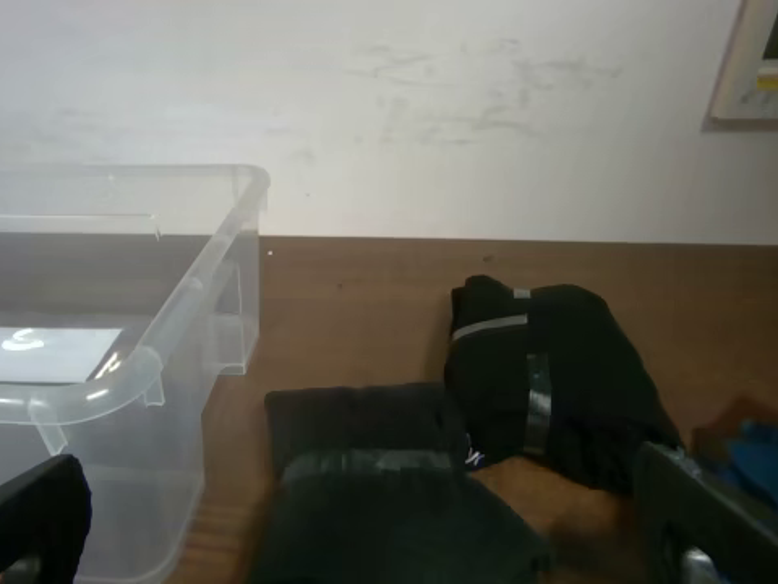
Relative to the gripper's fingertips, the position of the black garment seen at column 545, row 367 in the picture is higher.
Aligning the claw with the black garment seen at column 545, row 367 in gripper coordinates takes 0.12 meters to the right and 0.10 meters down.
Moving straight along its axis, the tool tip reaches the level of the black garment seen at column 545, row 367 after 0.20 meters.
